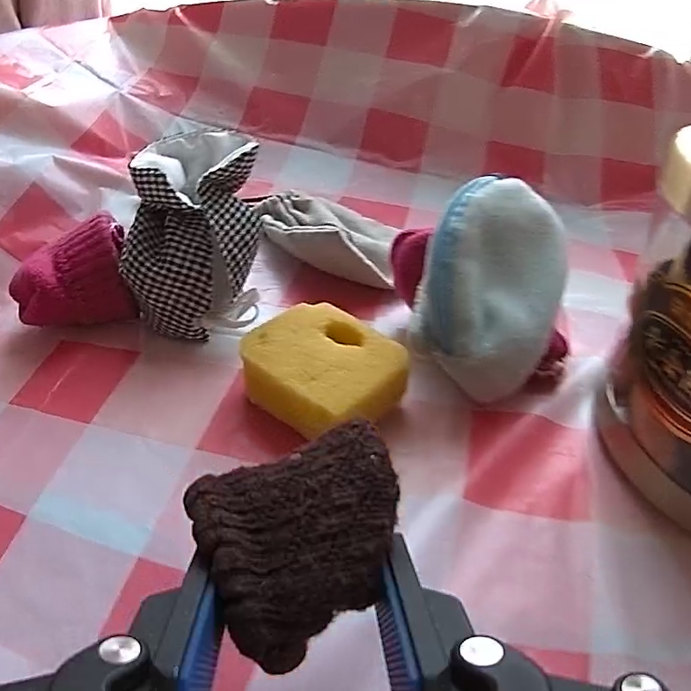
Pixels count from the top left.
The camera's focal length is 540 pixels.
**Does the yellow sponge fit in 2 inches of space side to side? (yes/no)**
No.

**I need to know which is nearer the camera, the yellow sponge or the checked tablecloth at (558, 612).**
The checked tablecloth.

